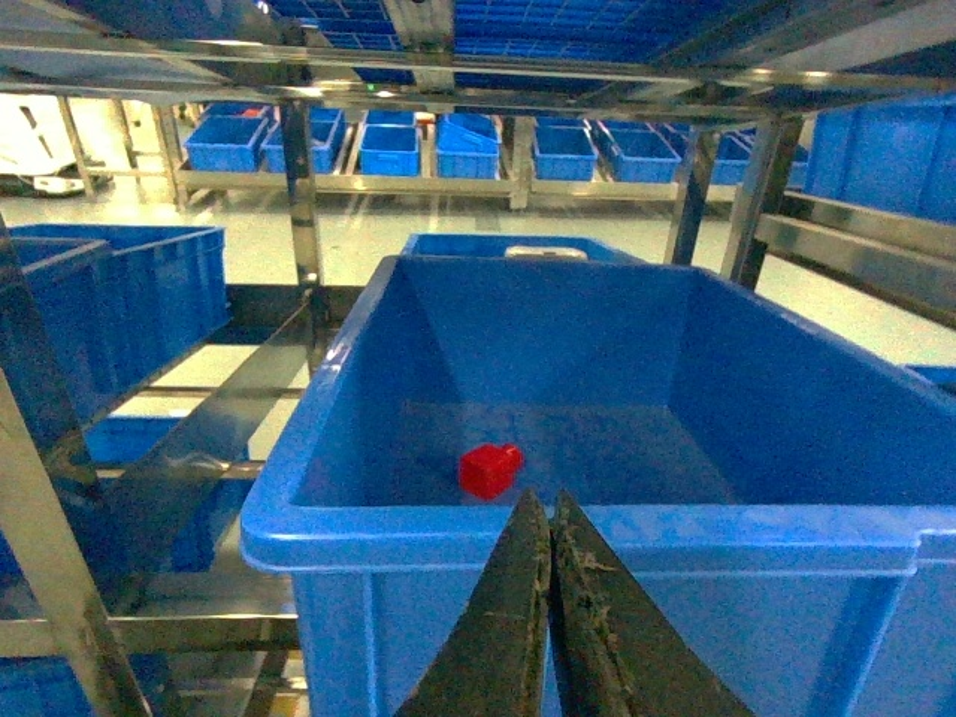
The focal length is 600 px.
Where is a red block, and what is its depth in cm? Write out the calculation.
Location: (490, 471)
Opposite edges: (457, 472), (517, 472)
Size in the image = 517 - 457 = 60 px
Actual size ≈ 5.4 cm
Depth = focal length · actual size / size in the image = 600 · 5.4 / 60 = 54.0 cm
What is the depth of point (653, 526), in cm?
20.5
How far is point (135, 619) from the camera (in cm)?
39.7
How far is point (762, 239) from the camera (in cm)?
96.4
